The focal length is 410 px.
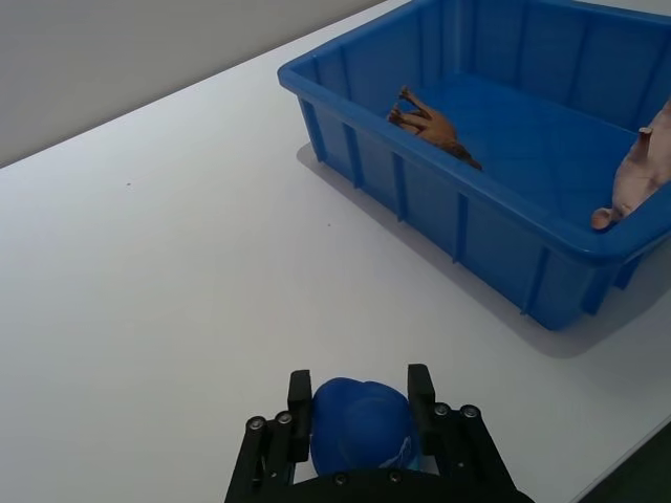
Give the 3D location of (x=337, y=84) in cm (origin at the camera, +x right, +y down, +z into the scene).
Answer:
(0.0, -11.8, 30.1)

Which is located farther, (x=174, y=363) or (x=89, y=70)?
(x=89, y=70)

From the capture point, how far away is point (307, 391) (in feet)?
0.534

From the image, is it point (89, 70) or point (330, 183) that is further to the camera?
point (89, 70)

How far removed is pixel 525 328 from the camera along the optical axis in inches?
7.88

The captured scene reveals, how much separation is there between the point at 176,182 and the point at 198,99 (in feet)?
0.466

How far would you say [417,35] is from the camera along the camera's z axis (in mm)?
320

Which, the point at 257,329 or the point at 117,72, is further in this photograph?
the point at 117,72

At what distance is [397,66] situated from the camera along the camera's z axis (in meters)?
0.326

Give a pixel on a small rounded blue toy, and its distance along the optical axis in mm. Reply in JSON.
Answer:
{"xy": [360, 429], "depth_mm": 153}

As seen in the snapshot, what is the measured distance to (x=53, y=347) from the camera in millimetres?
245

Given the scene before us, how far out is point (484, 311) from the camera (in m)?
0.210

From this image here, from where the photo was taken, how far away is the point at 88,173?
0.369 metres

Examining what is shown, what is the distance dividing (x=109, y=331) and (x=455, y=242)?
0.207m

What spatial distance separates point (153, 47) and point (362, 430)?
0.437 m

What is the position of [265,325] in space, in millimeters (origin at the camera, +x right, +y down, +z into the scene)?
(-40, 44, 229)

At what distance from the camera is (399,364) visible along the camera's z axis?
200 mm

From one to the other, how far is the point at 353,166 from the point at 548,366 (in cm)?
15.9
